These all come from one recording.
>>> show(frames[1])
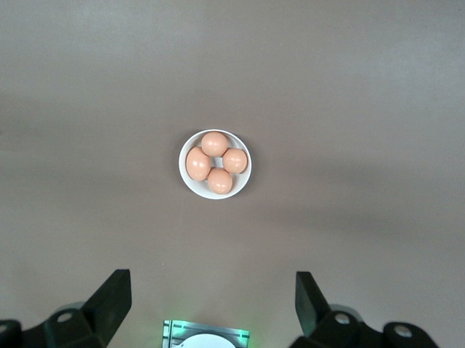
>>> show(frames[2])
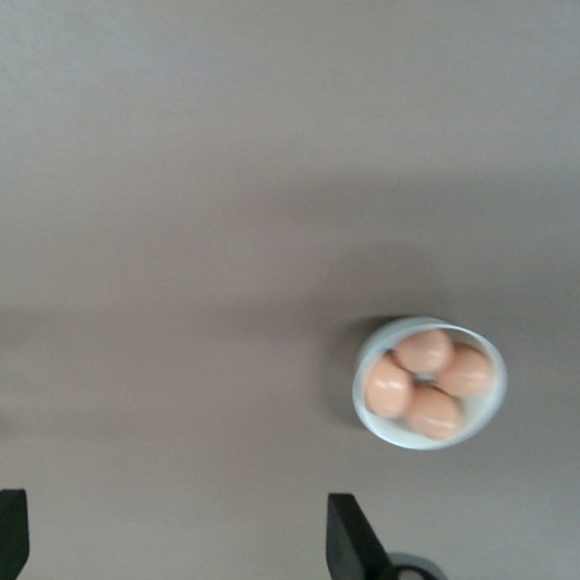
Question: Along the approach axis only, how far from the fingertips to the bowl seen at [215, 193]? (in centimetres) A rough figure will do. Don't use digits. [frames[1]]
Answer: Thirty-two centimetres.

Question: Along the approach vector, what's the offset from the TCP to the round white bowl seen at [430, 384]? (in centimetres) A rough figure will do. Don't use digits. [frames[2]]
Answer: Twenty-eight centimetres.

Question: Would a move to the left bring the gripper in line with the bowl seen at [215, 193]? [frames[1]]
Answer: Yes.

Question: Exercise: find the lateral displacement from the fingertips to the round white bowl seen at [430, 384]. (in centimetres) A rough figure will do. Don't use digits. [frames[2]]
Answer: Right by twenty centimetres.

